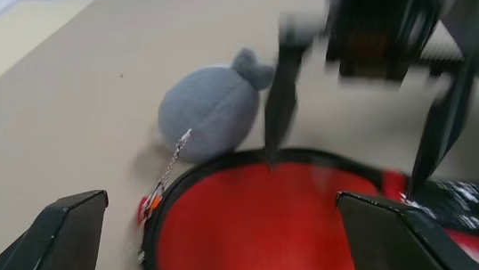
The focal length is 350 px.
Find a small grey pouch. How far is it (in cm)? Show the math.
Pixel: (212, 108)
Edges: (201, 67), (237, 146)
Span in pixels = sqrt((237 - 201)^2 + (146 - 67)^2) = 87 px
True span ≈ 6.9 cm
Depth = focal length * true span / span in pixels = 350 * 6.9 / 87 = 27.8 cm
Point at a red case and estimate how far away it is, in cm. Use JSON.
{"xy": [265, 251], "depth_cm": 21.8}
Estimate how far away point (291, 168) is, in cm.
26.4
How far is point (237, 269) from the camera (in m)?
0.21
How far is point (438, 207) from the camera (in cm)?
21.0
